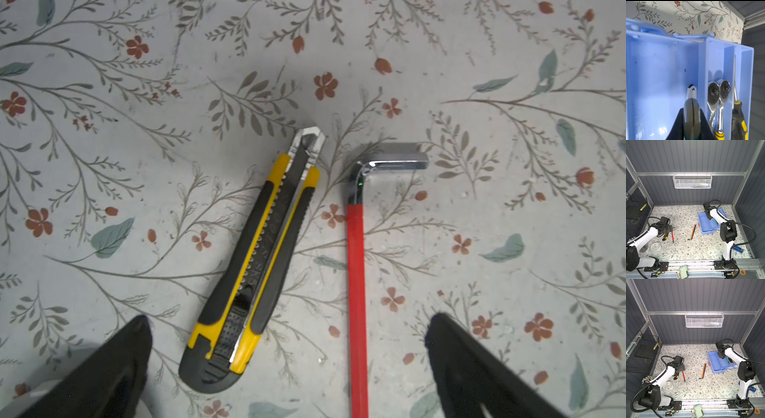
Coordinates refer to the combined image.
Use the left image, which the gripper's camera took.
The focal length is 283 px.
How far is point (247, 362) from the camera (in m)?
0.171
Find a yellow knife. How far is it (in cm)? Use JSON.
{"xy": [260, 262], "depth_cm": 17.0}
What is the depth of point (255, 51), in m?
0.187
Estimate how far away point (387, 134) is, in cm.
18.5
